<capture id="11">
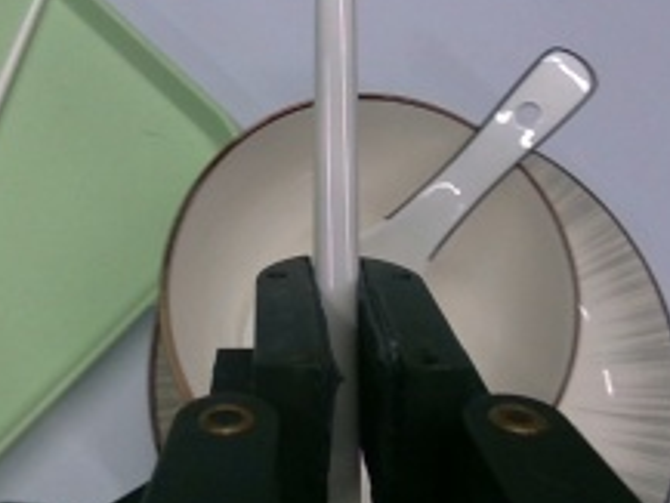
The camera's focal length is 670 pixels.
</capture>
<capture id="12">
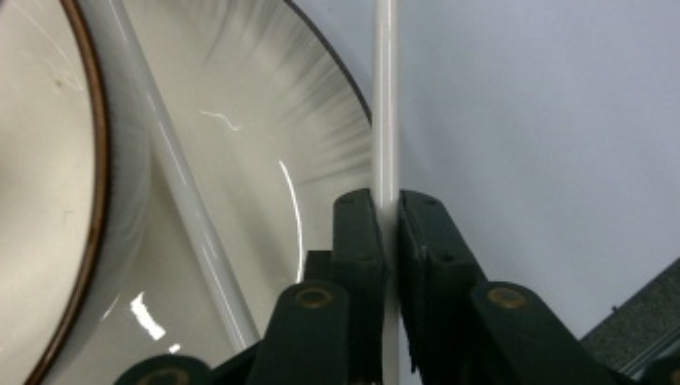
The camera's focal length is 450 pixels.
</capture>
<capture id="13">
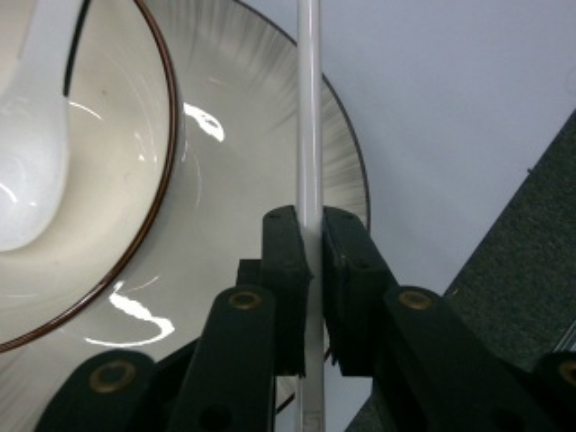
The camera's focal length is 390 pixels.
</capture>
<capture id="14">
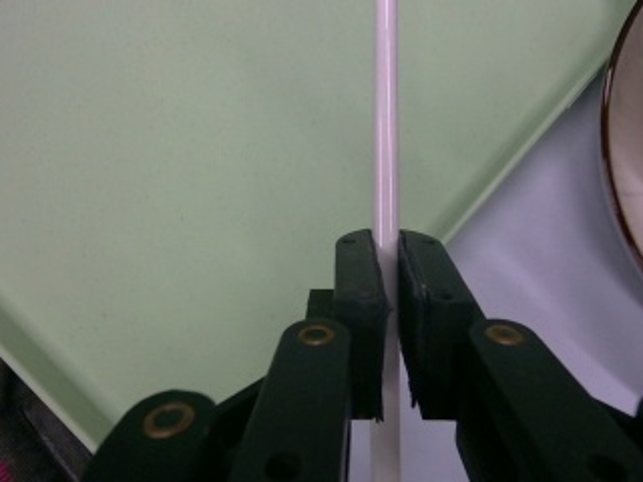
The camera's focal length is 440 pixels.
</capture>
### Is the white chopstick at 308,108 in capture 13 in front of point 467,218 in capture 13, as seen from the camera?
Yes.

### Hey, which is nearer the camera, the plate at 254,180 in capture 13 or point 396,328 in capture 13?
Point 396,328 in capture 13.

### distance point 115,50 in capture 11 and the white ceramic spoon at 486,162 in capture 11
About 15.1 cm.

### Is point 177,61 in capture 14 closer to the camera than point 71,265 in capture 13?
No.

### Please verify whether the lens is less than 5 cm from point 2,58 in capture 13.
No.

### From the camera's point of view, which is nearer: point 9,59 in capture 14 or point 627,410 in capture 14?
Point 627,410 in capture 14.

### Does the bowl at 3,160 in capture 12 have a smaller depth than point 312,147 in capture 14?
Yes.

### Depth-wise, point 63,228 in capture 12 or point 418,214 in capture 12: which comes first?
Point 418,214 in capture 12.

